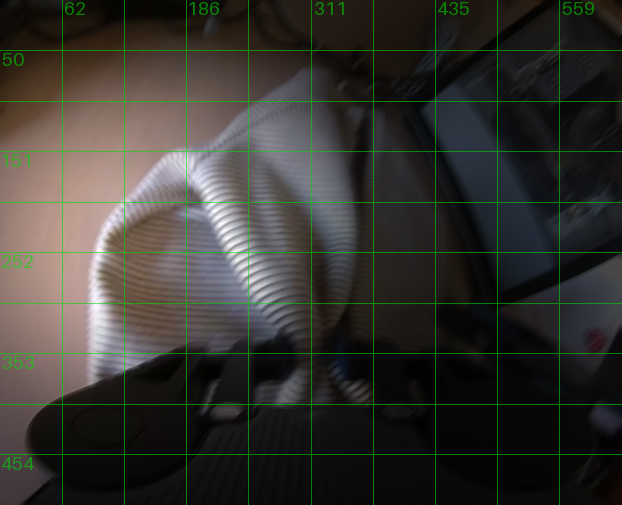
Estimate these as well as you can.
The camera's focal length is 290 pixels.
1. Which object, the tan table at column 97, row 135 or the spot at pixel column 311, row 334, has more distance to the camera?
tan table at column 97, row 135
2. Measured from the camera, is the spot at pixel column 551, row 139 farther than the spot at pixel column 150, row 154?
yes
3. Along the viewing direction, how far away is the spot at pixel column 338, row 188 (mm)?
163
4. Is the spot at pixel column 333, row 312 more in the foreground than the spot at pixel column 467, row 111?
yes
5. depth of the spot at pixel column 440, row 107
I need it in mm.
392
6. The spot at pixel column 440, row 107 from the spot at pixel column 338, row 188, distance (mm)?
361
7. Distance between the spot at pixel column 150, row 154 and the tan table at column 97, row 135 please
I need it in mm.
47
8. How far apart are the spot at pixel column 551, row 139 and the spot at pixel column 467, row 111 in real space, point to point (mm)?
142
